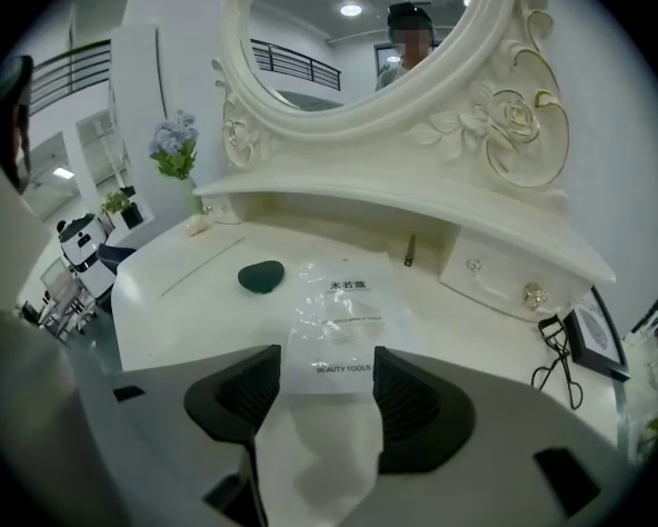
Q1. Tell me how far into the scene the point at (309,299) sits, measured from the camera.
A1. The camera depth at the point at (309,299) is 171 mm.

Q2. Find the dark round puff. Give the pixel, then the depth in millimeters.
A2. (262,277), 186 mm

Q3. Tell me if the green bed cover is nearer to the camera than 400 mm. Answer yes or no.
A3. I don't see a green bed cover.

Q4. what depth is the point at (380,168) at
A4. By my estimate, the point at (380,168) is 230 mm from the camera.

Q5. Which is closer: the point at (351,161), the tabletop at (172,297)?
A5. Of the point at (351,161) and the tabletop at (172,297), the camera is closer to the tabletop at (172,297).

